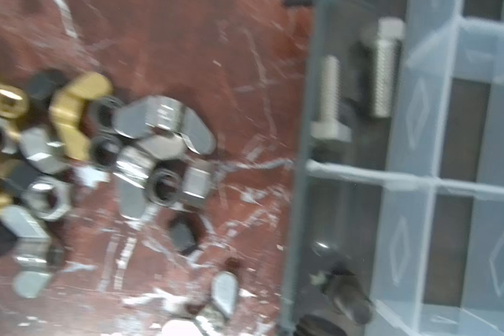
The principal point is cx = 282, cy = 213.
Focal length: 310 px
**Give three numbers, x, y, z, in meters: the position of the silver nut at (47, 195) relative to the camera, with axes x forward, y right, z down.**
[0.186, -0.140, -0.011]

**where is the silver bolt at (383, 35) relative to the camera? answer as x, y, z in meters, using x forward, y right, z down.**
[0.180, 0.061, -0.097]

